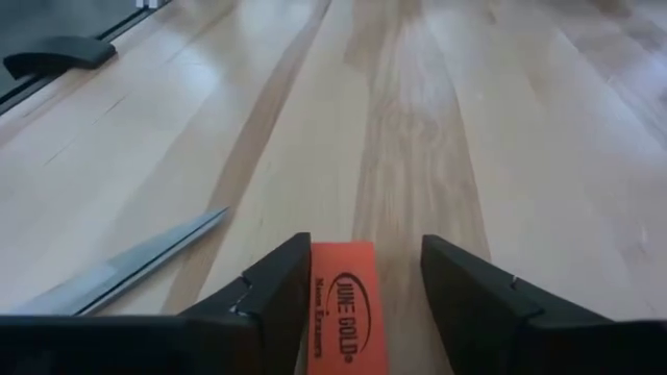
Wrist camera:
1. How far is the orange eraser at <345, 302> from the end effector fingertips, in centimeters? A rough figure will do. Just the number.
2
